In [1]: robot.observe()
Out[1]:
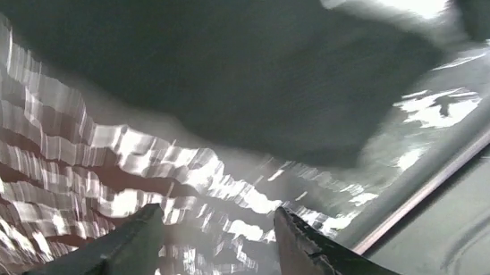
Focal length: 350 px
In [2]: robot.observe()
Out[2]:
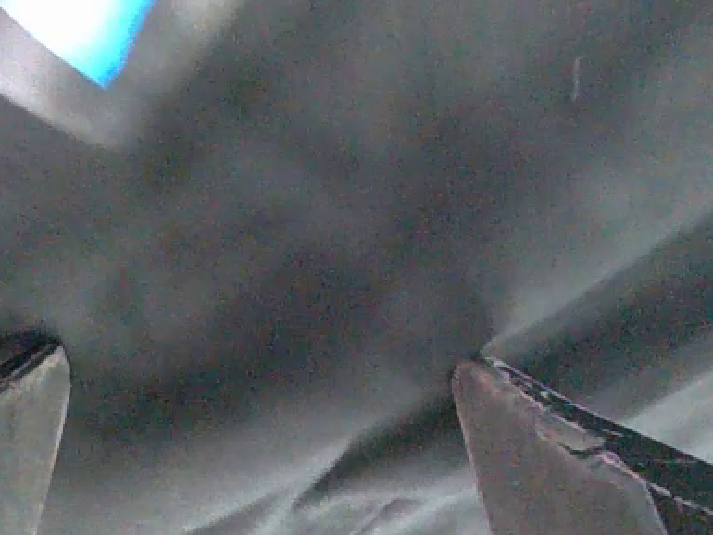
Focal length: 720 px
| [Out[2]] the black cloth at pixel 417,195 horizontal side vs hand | Right |
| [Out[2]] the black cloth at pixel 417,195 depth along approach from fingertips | 0.014m |
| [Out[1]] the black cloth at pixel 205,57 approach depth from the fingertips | 0.119m |
